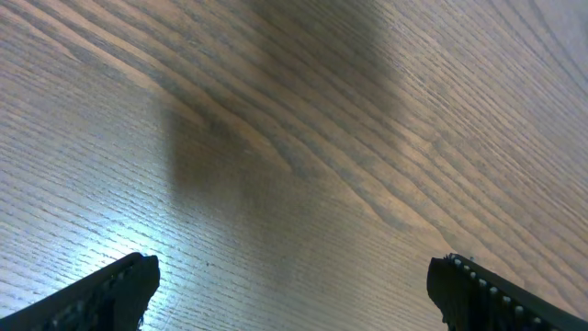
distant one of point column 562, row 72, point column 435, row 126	Point column 562, row 72.
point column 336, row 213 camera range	0.208 m.
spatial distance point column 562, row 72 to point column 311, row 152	0.253 m.
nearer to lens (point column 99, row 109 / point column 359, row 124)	Point column 99, row 109.
